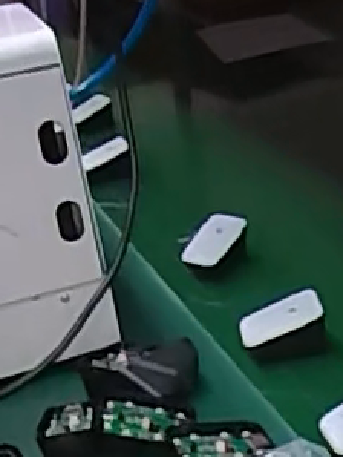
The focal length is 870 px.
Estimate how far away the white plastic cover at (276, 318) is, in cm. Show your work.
Opposite edges: (240, 337), (320, 300)
Actual span ≈ 7.2 cm
Apparent span = sqrt((320 - 240)^2 + (337 - 300)^2) = 88 px
Depth = focal length * actual span / apparent span = 870 * 7.2 / 88 = 71.2 cm
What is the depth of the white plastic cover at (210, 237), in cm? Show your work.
Opposite edges: (187, 266), (238, 215)
Actual span ≈ 6.9 cm
Apparent span = sqrt((238 - 187)^2 + (266 - 215)^2) = 72 px
Depth = focal length * actual span / apparent span = 870 * 6.9 / 72 = 83.4 cm
